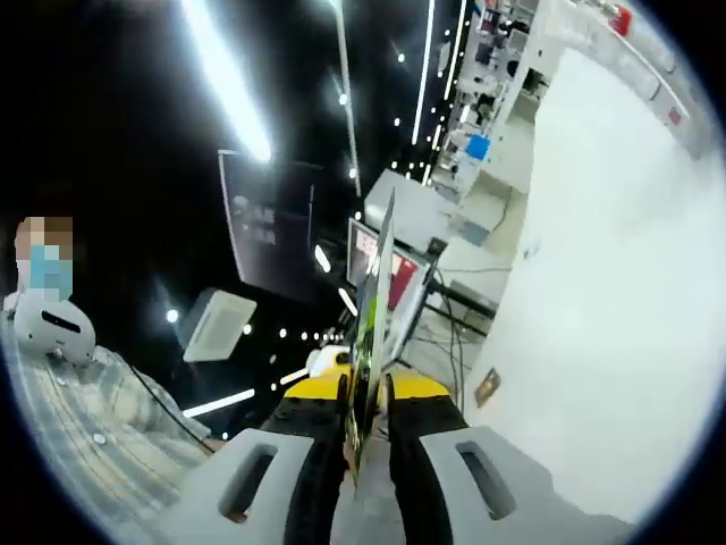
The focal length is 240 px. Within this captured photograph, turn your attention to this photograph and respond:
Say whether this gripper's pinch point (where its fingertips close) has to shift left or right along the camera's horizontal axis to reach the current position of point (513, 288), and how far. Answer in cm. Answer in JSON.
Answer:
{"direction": "right", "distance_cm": 30.8}

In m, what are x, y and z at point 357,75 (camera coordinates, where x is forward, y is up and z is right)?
(2.781, 2.921, -0.117)

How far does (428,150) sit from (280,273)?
590.2 centimetres

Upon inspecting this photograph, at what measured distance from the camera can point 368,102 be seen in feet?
11.17

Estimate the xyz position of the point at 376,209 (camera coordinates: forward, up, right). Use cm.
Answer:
(493.5, 123.0, 21.8)

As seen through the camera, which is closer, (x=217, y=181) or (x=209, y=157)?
(x=209, y=157)

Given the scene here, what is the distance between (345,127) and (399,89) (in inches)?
70.49

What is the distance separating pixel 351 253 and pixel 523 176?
2717 millimetres

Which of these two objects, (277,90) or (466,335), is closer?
(466,335)

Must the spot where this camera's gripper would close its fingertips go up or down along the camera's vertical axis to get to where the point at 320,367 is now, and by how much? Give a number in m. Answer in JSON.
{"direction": "down", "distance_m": 0.061}

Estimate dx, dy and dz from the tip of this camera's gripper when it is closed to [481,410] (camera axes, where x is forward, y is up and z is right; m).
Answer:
(0.184, -0.179, 0.180)

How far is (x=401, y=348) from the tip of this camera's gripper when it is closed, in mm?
364

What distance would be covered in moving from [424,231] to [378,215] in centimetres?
105.5

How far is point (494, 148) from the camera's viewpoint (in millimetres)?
2253

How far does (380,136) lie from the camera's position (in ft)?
14.40

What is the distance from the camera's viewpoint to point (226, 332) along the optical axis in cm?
243.8

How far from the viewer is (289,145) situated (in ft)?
8.70

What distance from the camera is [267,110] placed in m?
2.02

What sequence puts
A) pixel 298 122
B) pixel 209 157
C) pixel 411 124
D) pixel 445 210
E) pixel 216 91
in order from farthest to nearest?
pixel 411 124
pixel 445 210
pixel 298 122
pixel 209 157
pixel 216 91

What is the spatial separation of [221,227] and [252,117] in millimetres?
1278

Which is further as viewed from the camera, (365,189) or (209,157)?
(365,189)

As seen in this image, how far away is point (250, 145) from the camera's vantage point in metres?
2.06

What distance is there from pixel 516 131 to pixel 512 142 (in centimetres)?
16.4

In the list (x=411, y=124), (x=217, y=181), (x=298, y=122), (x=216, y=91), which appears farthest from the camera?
(x=411, y=124)

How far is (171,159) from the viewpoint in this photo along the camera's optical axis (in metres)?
1.44

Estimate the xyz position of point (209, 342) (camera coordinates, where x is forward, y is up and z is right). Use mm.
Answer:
(2155, -819, -1726)

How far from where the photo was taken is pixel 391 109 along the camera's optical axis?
407.9 centimetres
